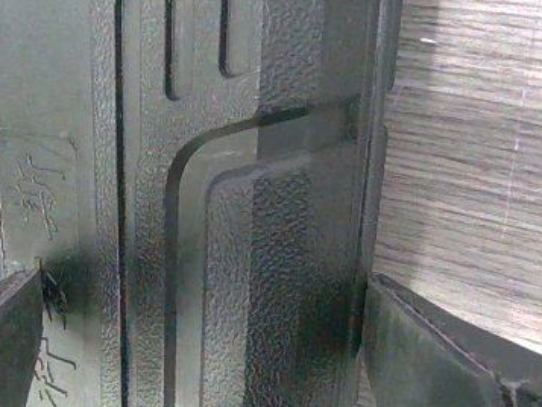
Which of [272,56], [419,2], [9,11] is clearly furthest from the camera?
[419,2]

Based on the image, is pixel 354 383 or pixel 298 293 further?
pixel 354 383

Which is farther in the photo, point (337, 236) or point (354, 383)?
point (354, 383)

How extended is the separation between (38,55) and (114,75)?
22 mm

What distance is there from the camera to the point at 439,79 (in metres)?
0.155

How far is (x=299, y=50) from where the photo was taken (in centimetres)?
9.9

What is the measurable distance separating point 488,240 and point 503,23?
0.053 meters

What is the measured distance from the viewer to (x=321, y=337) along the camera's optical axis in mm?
118

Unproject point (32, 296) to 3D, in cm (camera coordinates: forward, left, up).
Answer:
(13.5, 5.6, -2.2)

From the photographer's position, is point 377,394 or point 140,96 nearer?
point 140,96

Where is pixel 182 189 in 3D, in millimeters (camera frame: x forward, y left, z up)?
(111, 17, 3)

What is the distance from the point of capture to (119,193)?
120 millimetres

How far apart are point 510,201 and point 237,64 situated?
8.7cm

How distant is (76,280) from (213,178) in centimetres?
4.7

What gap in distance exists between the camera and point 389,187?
167 millimetres

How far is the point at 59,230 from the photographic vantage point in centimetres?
13.1

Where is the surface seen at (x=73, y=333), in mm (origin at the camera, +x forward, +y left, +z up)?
(137, 47, -31)

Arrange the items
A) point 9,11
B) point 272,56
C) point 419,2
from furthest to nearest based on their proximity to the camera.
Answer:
point 419,2 → point 9,11 → point 272,56

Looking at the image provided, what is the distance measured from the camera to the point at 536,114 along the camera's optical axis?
14.8 cm

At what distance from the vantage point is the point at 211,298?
0.113m

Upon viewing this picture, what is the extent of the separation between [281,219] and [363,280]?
4.0 centimetres

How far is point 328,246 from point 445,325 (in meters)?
0.025

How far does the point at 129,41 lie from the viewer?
110mm
